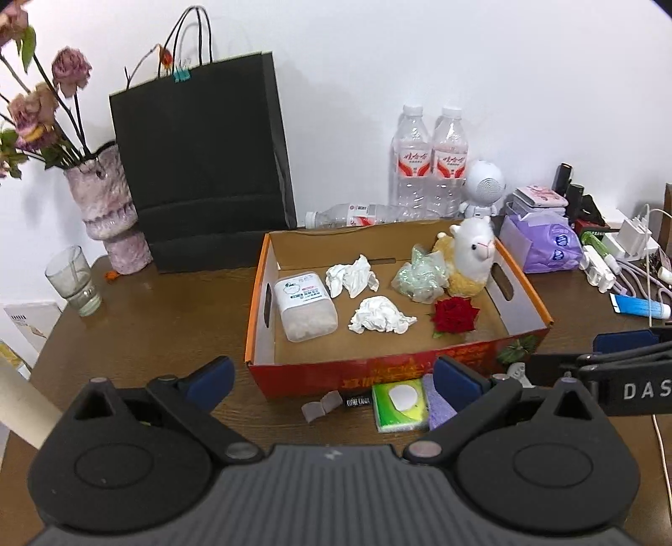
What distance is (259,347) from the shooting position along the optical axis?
0.31 m

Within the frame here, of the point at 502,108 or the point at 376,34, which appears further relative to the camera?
the point at 502,108

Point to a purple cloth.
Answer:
(436,403)

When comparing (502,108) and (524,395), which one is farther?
(502,108)

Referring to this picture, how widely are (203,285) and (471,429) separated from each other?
474 mm

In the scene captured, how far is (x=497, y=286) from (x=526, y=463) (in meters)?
0.40

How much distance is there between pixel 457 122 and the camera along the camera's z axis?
0.43 metres

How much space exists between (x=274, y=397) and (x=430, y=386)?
16.3cm

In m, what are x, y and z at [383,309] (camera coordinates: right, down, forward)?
(0.057, 0.032, 0.366)

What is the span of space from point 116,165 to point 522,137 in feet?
2.39

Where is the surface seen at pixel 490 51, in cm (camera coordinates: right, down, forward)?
(26.4, -39.1, 37.5)

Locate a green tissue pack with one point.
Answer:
(399, 405)

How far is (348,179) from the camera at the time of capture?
0.54 m

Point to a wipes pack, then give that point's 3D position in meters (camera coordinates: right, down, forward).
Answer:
(303, 310), at (-0.036, 0.032, 0.362)

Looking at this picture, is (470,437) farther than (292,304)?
No

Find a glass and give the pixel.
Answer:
(74,279)

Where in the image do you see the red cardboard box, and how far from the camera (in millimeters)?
[378, 371], 293 millimeters

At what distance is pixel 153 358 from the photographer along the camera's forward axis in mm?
364

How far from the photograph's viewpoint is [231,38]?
358 millimetres

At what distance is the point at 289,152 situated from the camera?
0.50 m

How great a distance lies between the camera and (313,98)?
1.444 feet

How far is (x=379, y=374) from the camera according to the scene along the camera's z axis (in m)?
0.30

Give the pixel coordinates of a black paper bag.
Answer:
(201,167)
